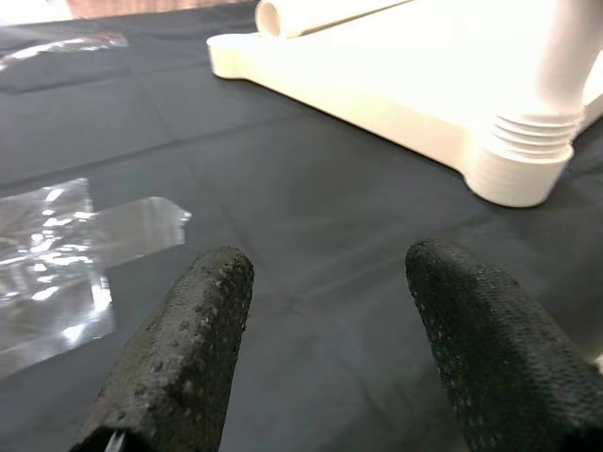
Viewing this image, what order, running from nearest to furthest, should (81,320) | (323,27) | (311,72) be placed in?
(81,320) < (311,72) < (323,27)

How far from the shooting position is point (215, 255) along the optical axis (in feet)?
0.29

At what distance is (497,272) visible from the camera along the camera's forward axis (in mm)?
76

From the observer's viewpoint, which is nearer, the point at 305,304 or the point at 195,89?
the point at 305,304

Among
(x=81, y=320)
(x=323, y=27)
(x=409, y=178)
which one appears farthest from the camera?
(x=323, y=27)

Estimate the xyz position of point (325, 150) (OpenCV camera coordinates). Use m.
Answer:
(0.015, -0.060, 0.307)

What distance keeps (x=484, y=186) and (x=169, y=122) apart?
263 millimetres

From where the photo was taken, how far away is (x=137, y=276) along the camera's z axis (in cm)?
19.9

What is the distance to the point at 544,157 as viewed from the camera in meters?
0.23

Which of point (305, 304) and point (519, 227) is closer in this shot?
point (305, 304)

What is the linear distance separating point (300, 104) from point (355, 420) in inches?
11.84

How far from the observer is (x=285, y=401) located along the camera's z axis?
151mm

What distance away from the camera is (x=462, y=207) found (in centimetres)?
25.2

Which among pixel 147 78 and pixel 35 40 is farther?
pixel 35 40

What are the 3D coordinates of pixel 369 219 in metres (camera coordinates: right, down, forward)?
(0.040, -0.003, 0.241)

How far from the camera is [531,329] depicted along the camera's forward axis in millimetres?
63

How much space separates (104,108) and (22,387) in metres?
0.28

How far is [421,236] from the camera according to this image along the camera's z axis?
229mm

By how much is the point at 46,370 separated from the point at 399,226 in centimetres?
19.4

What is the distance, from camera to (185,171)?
0.28 metres

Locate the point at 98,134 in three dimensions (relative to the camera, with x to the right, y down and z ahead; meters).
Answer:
(-0.175, -0.075, 0.314)

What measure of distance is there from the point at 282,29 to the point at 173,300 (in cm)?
42.6

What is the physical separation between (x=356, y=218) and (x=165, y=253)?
11.7 cm
